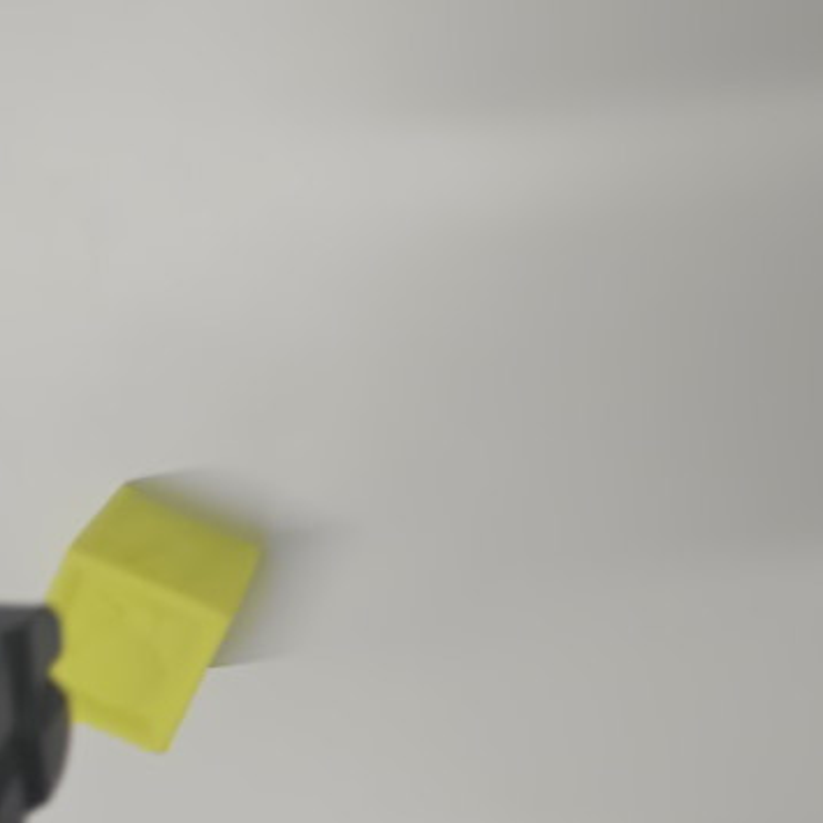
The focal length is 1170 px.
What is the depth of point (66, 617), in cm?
36.4
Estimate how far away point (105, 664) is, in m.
0.369
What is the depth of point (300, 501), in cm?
41.6
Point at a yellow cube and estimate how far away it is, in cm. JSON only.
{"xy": [149, 590], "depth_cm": 36.6}
